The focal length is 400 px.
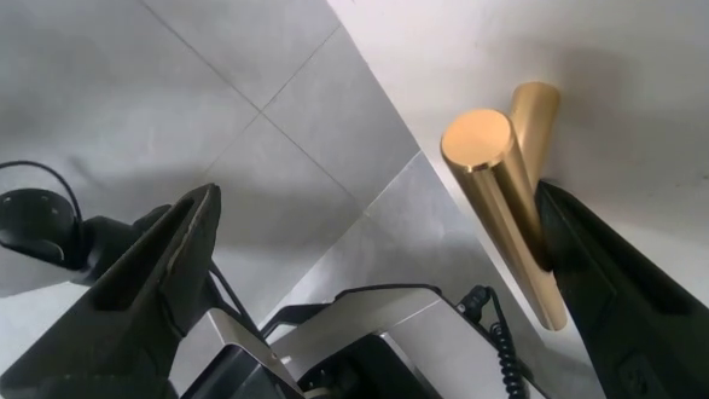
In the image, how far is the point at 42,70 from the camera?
49.0 cm

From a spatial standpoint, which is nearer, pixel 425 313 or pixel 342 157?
pixel 425 313

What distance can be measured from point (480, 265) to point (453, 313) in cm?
26.6

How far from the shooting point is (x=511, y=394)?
0.429 meters

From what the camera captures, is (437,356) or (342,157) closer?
(437,356)

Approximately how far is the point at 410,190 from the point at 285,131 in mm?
336

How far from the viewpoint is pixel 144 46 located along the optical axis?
516 mm

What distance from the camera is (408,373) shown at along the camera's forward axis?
0.519 m

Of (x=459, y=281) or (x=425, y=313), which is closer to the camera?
(x=425, y=313)

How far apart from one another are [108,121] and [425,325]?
52.8cm

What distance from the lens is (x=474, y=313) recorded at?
20.66 inches

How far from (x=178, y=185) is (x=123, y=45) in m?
0.240

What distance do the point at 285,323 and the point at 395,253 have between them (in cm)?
27.3

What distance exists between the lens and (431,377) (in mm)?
500

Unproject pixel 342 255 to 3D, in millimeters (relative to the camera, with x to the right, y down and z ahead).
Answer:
(-29, 134, 941)

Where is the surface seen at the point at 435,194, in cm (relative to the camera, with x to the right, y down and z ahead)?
(17.4, -1.2, 86.0)

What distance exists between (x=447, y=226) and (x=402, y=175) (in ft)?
0.538

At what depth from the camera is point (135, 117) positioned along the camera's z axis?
567mm

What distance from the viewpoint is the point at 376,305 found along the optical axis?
581 millimetres

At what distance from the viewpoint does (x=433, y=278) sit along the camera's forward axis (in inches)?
31.42

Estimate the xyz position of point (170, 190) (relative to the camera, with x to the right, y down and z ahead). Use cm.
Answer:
(-31.3, -1.5, 66.6)
